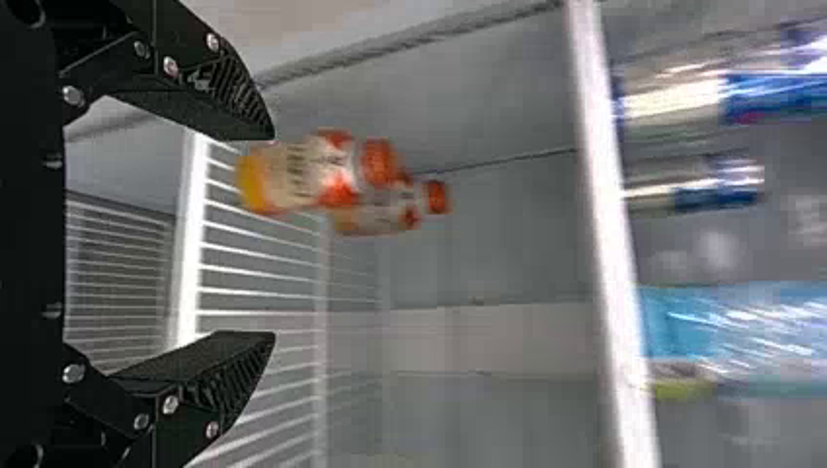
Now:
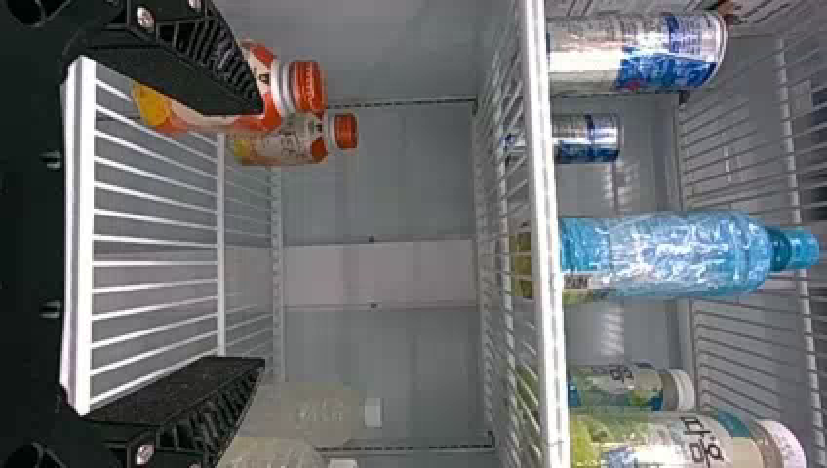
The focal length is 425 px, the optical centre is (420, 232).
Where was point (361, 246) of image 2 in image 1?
[468, 310]
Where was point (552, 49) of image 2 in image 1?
[627, 93]
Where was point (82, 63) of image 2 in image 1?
[194, 167]
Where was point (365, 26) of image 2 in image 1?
[443, 96]
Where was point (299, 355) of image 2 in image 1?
[407, 423]
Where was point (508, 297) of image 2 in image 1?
hidden
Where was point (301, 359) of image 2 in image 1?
[408, 427]
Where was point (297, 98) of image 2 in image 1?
[367, 174]
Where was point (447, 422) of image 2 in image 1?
out of view
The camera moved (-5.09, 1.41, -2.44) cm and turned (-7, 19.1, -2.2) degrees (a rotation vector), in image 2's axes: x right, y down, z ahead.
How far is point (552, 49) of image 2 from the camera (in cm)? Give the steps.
Match in image 1: (627, 93)
Lens distortion: small
Corrected for the turn = (627, 93) rotated by (7, -19.1, 2.2) degrees = (482, 55)
Shift in x = 482 - 552 = -70 px
Pixels from centre = 482 - 420 = 62 px
Depth = (focal length × move right - pixels from centre × move ahead) / shift = (425 × (-5.09) - 62 × (-2.44)) / (-70) = (-2163.25 - (-151.28)) / (-70) = -2011.97 / (-70) = 28.7 cm
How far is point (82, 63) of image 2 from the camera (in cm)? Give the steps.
Match in image 1: (194, 167)
Lens distortion: small
Corrected for the turn = (194, 167) rotated by (7, -19.1, 2.2) degrees = (-46, 68)
Shift in x = -46 - 82 = -128 px
Pixels from centre = -46 - 420 = -466 px
Depth = (focal length × move right - pixels from centre × move ahead) / shift = (425 × (-5.09) - (-466) × (-2.44)) / (-128) = (-2163.25 - 1137.04) / (-128) = -3300.29 / (-128) = 25.8 cm
